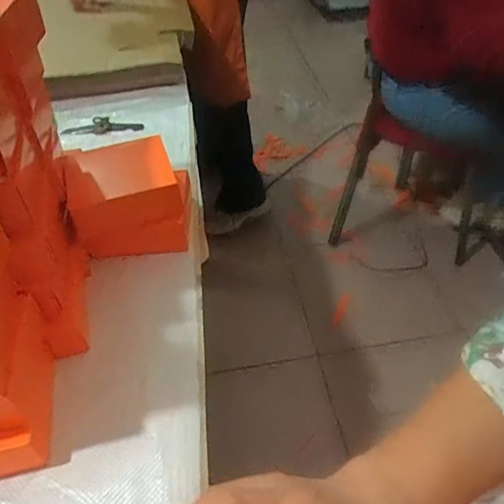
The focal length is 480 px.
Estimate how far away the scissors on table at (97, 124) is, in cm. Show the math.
Opposite edges: (64, 129), (143, 129)
True span ≈ 12.9 cm
Span in pixels = 143 − 64 = 79 px
Distance from the camera = focal length × true span ÷ span in pixels = 480 × 12.9 ÷ 79 = 78.4 cm
